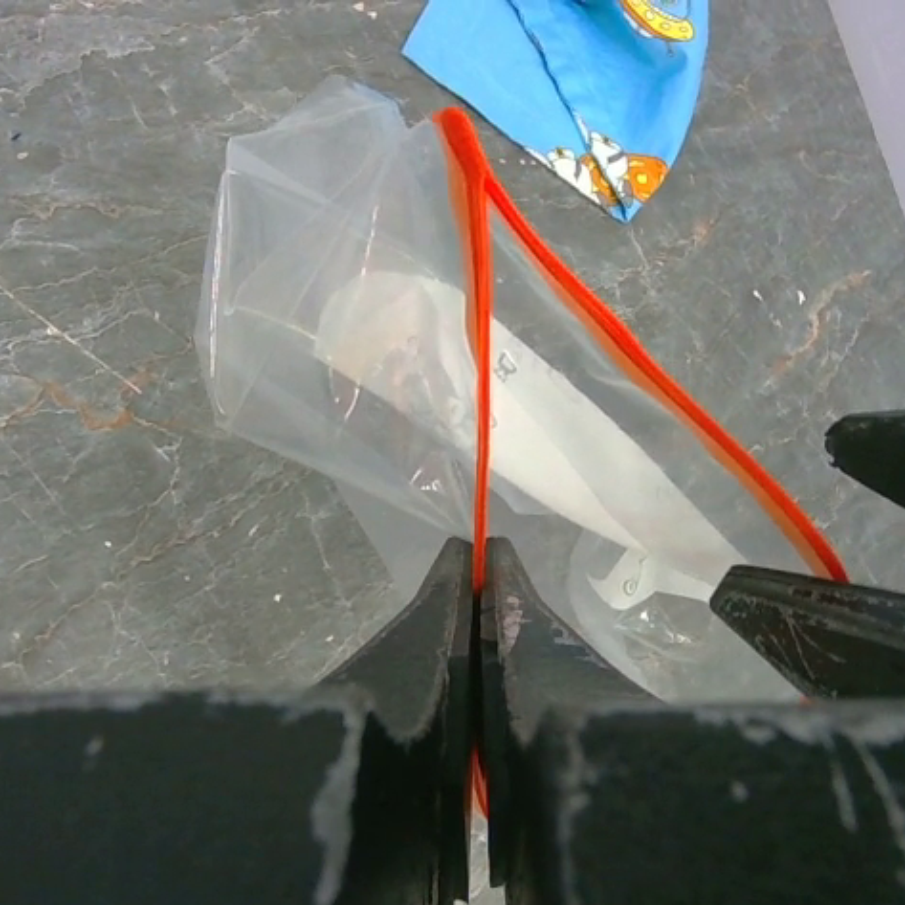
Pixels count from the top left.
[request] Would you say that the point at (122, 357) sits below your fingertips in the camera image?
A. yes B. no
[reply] B. no
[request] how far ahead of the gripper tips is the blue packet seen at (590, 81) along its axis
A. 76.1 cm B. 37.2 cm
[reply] B. 37.2 cm
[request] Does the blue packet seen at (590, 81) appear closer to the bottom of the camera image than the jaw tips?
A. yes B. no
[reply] B. no
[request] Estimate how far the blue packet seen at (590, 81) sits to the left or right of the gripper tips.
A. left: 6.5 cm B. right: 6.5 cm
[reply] B. right: 6.5 cm
